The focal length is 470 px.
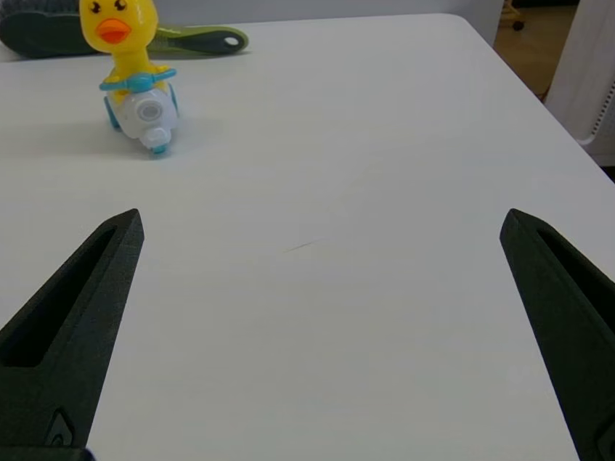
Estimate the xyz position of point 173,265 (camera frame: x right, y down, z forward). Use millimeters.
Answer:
(-93, 24, 318)

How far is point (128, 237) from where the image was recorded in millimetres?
118

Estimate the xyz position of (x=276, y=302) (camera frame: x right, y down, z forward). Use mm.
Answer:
(-21, 46, 299)

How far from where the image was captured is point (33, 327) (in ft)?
0.285

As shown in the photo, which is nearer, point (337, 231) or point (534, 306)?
point (534, 306)

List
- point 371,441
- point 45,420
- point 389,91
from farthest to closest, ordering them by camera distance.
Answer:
point 389,91
point 371,441
point 45,420

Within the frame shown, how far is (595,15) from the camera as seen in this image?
1179mm

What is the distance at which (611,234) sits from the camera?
13.51 inches

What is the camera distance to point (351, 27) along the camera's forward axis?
0.584 metres

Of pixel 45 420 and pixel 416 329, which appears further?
pixel 416 329

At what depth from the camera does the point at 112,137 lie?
419 millimetres

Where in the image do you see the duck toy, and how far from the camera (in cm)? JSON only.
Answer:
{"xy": [130, 61], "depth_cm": 35.3}

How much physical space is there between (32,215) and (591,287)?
366 millimetres

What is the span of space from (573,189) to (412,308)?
17.9 centimetres

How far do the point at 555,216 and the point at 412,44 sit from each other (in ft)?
0.948

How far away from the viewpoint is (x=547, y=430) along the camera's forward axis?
0.819 ft

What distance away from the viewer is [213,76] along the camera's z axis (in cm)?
50.0

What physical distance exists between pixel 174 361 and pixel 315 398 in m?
0.085
